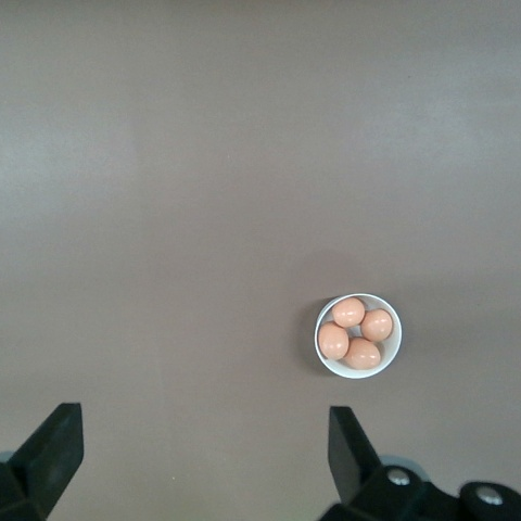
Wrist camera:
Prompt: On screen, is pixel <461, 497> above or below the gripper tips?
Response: below

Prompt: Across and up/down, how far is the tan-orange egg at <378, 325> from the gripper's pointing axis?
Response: right 0.203 m, then down 0.070 m

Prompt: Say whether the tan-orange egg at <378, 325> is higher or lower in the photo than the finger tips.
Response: higher

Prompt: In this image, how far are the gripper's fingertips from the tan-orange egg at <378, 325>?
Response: approx. 0.446 m

